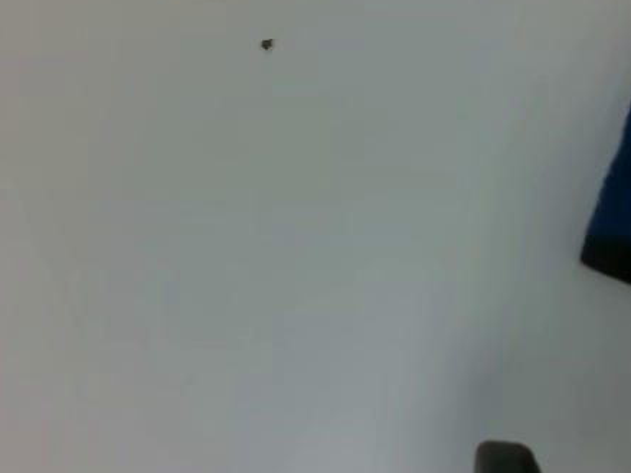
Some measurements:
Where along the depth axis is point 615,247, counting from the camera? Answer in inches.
10.7 in
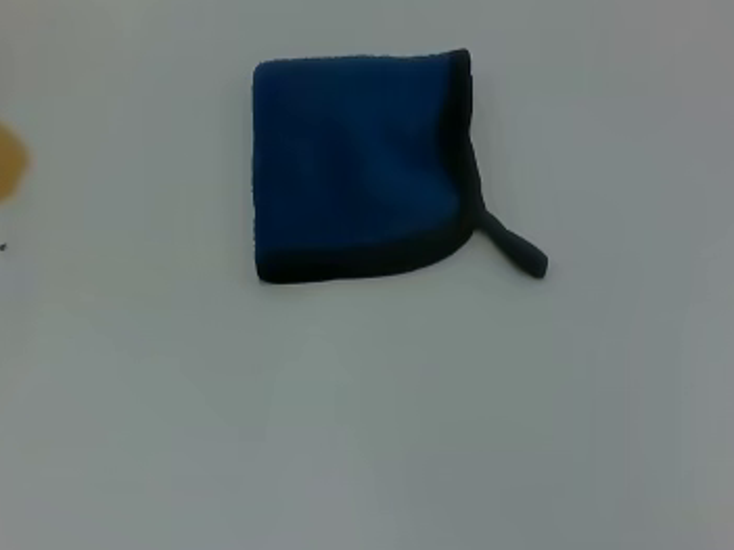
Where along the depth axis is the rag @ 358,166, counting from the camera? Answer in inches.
23.6 in
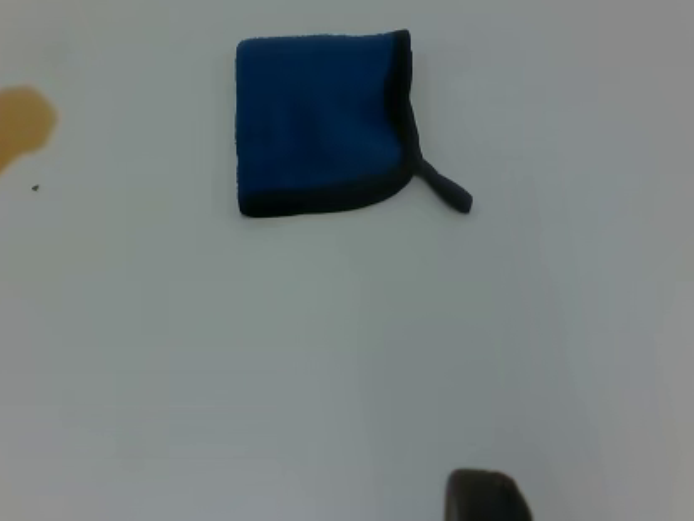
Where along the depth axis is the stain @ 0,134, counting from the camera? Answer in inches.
23.8 in
